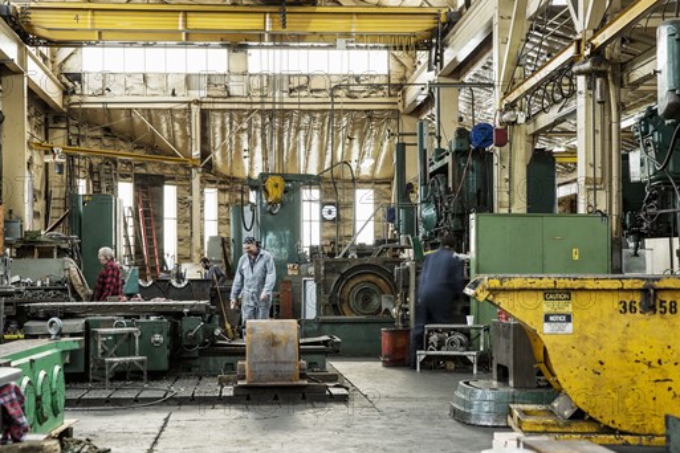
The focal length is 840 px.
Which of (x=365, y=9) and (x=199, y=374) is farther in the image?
(x=365, y=9)

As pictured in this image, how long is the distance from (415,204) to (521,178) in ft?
8.36

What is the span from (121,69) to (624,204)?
13795mm

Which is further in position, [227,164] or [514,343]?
[227,164]

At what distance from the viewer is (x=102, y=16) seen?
44.8 feet

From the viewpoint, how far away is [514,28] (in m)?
10.8

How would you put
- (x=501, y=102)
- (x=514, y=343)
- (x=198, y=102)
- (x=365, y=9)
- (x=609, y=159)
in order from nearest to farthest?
(x=514, y=343), (x=609, y=159), (x=501, y=102), (x=365, y=9), (x=198, y=102)

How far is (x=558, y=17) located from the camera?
13.2 metres

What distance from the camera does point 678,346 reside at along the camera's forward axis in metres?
4.58

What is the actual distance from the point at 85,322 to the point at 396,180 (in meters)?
6.65

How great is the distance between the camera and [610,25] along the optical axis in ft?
25.4

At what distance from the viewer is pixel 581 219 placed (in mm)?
8910

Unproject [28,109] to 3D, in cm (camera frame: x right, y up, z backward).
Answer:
(-650, 245, -1754)

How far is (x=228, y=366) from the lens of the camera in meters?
8.67

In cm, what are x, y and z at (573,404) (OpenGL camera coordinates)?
(134, -103, -488)

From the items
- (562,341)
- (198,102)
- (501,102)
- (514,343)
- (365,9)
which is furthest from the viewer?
(198,102)

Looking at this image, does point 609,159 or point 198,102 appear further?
point 198,102

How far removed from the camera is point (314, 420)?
6.35 m

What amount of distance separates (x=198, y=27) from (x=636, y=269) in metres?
7.82

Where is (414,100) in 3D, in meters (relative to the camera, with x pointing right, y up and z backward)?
(1.68, 2.86, -19.13)

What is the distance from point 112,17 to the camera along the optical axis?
539 inches

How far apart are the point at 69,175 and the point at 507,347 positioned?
48.7 ft

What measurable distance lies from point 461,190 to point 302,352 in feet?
12.6
